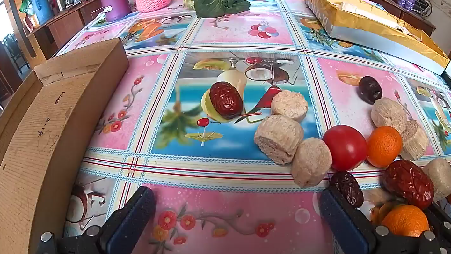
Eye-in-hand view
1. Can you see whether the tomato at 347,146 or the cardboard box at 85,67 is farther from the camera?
Farther: the cardboard box
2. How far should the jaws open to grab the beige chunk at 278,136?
It's about 2.6 centimetres across.
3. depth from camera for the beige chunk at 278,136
Close to 10.9 centimetres.
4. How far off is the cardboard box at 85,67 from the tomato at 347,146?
Roughly 29.1 centimetres.
